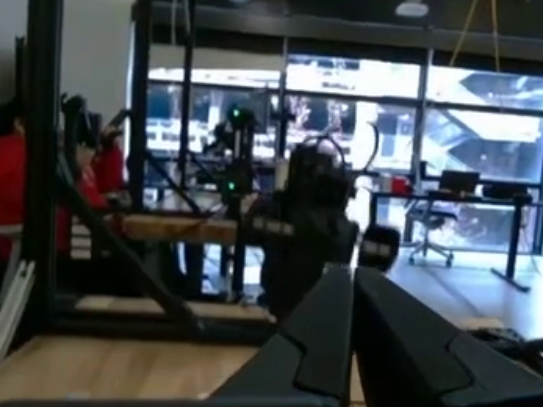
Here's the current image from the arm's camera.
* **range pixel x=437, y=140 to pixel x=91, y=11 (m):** 3.0
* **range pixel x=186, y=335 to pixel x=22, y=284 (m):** 0.2
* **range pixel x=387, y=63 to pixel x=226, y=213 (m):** 3.2
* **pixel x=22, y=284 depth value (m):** 0.7
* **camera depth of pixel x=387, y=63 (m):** 4.5
